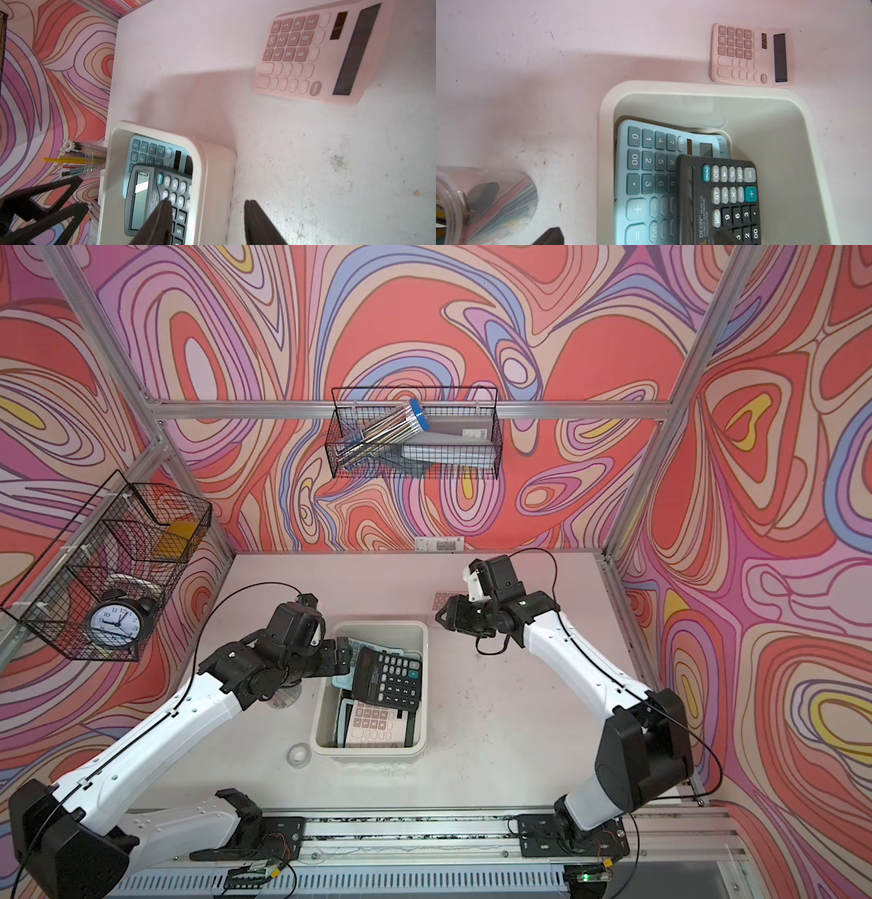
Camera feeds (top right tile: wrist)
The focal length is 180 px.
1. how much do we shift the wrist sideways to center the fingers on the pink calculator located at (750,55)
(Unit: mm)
218 mm to the right
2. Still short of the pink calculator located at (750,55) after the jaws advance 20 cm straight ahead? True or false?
True
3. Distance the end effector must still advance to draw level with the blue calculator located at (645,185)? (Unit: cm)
Around 7.4 cm
